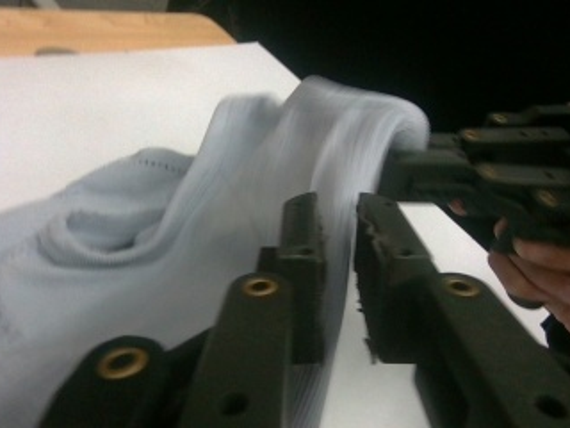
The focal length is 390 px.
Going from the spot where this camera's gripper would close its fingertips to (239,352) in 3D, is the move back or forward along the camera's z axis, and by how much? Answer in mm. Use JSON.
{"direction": "back", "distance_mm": 60}

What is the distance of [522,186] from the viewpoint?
14.3cm

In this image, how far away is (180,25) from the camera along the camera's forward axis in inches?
19.94

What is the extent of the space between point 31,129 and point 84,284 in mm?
145

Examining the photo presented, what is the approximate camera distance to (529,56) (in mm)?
617

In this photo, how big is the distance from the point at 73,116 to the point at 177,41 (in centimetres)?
22.5

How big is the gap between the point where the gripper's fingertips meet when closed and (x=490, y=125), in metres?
0.120

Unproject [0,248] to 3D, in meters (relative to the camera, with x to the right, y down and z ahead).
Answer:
(-0.143, 0.018, 0.200)

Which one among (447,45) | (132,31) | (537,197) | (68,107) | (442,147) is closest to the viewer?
(537,197)

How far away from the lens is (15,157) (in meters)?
0.257

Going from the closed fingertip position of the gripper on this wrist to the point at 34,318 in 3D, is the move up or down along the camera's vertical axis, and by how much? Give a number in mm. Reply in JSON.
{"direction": "down", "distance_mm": 40}

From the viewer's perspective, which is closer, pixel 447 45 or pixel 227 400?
pixel 227 400

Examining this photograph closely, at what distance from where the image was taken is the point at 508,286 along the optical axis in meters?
0.205

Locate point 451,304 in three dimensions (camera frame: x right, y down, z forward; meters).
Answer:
(0.027, 0.015, 0.061)

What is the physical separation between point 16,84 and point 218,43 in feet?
0.909

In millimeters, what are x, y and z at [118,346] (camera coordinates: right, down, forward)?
(-24, 19, 57)

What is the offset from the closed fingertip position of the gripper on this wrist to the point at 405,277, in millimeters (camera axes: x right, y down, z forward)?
(8, 4, -42)

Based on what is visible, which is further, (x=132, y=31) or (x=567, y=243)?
(x=132, y=31)

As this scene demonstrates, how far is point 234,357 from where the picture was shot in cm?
5.2

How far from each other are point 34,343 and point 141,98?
0.777ft

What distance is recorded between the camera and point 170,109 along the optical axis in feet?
1.171

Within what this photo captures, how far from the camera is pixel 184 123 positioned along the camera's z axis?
35.3cm

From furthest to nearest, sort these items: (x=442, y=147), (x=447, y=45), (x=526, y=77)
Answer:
1. (x=447, y=45)
2. (x=526, y=77)
3. (x=442, y=147)

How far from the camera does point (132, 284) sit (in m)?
0.203

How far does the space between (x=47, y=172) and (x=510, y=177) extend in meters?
0.269

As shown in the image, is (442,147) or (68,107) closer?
(442,147)

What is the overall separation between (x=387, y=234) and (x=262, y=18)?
4.348 feet
